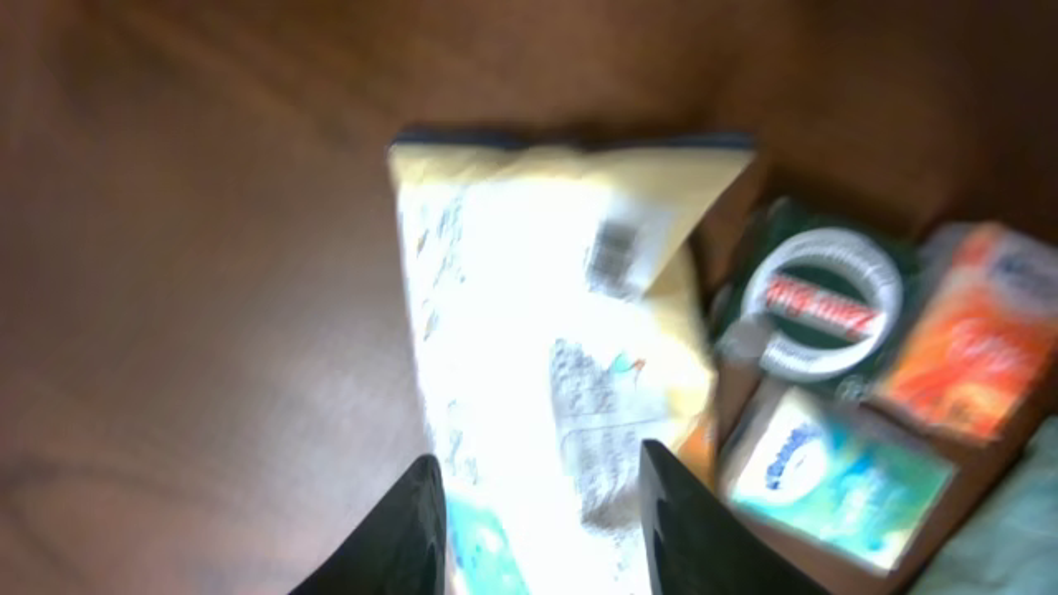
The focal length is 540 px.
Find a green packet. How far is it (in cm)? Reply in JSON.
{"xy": [824, 280], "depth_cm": 20.2}
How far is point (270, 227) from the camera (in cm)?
23.5
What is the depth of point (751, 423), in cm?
22.2
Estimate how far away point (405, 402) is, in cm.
24.2
